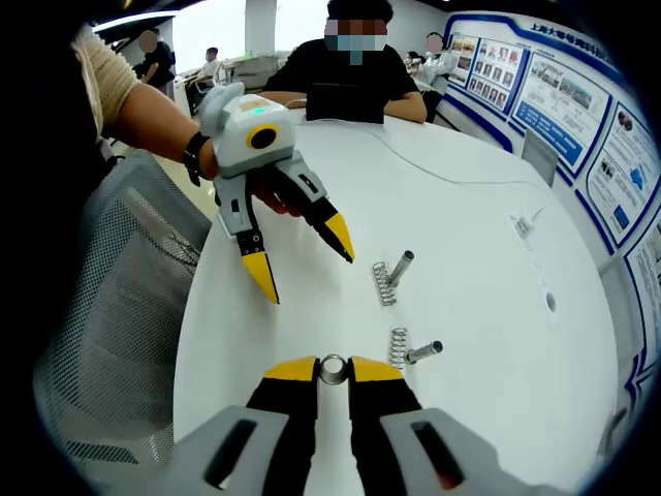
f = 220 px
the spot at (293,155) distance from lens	0.20 m
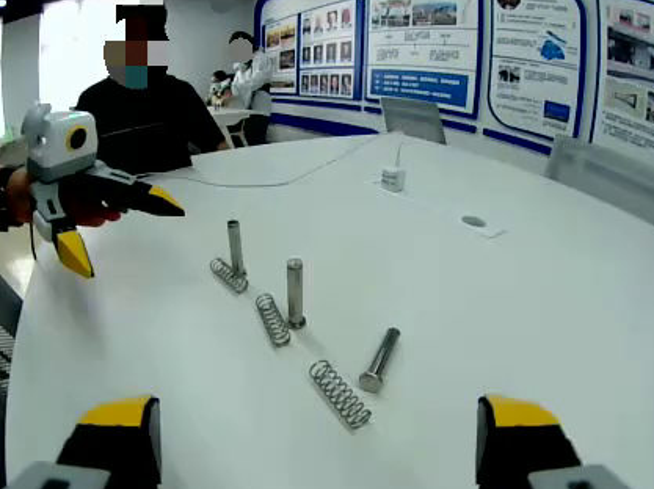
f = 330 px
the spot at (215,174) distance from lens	0.65 m
